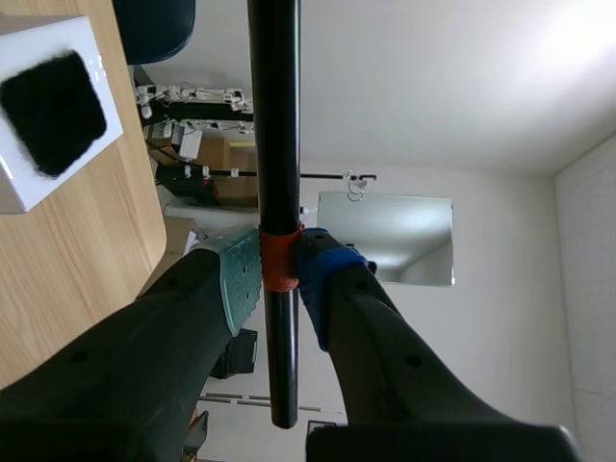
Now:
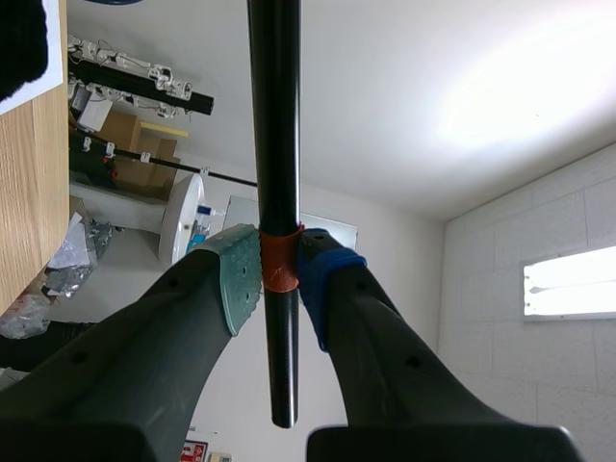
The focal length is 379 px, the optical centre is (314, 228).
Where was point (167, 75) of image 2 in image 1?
[239, 96]
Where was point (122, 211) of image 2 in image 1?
[228, 223]
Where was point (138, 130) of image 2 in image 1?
[227, 150]
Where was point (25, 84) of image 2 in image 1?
[94, 141]
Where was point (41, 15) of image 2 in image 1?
[93, 94]
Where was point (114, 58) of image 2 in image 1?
[194, 93]
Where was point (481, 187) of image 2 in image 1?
[587, 127]
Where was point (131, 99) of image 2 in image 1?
[215, 125]
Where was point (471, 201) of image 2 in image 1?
[578, 146]
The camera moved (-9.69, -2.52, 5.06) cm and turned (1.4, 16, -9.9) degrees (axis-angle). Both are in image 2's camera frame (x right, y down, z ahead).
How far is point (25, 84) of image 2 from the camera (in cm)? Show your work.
Same point in image 1: (94, 141)
Lens distortion: small
With the camera's turn undone = (94, 141) rotated by (-1.4, -16, 9.9) degrees = (-53, 76)
Parallax in x = -53 - 25 = -78 px
Pixels from centre = -53 - 314 = -367 px
Depth = (focal length * move right - pixels from centre * move ahead) / parallax = (379 * (-9.69) - (-367) * 5.06) / (-78) = (-3672.51 - (-1857.02)) / (-78) = -1815.49 / (-78) = 23.3 cm
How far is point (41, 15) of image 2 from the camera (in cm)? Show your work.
Same point in image 1: (93, 94)
Lens distortion: small
With the camera's turn undone = (93, 94) rotated by (-1.4, -16, 9.9) degrees = (-42, 20)
Parallax in x = -42 - 41 = -83 px
Pixels from centre = -42 - 314 = -356 px
Depth = (focal length * move right - pixels from centre * move ahead) / parallax = (379 * (-9.69) - (-356) * 5.06) / (-83) = (-3672.51 - (-1801.36)) / (-83) = -1871.15 / (-83) = 22.5 cm
